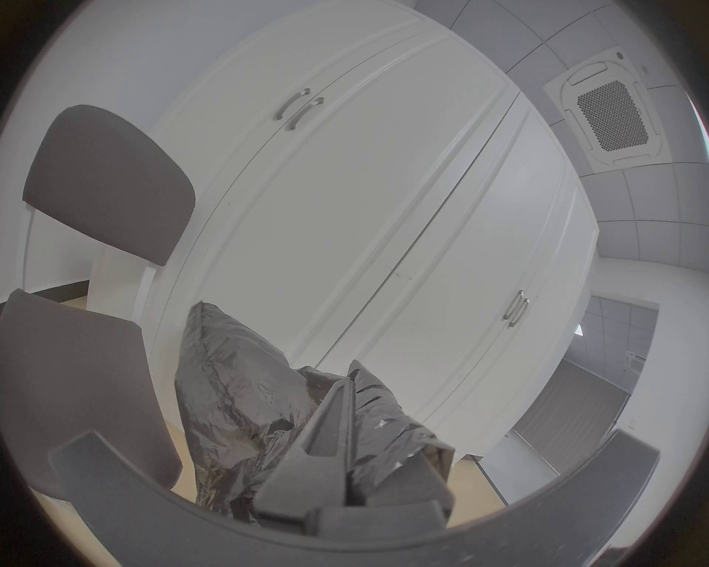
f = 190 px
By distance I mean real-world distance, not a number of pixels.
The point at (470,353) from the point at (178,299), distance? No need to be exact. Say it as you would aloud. seventy-nine centimetres
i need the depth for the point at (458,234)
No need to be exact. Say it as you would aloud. forty-two centimetres
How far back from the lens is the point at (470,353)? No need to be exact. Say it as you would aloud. forty-eight centimetres
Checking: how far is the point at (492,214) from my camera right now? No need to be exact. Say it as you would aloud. forty-two centimetres
